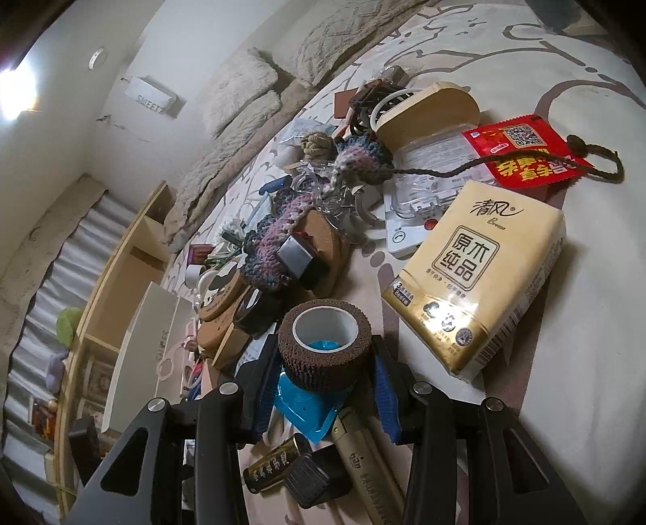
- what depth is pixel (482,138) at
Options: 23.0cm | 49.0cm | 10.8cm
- 10.8cm
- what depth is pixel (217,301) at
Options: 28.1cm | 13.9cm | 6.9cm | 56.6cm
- 28.1cm
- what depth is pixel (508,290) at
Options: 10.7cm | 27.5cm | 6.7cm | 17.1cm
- 6.7cm
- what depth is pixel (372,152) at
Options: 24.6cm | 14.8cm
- 14.8cm
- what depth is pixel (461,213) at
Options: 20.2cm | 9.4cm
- 9.4cm
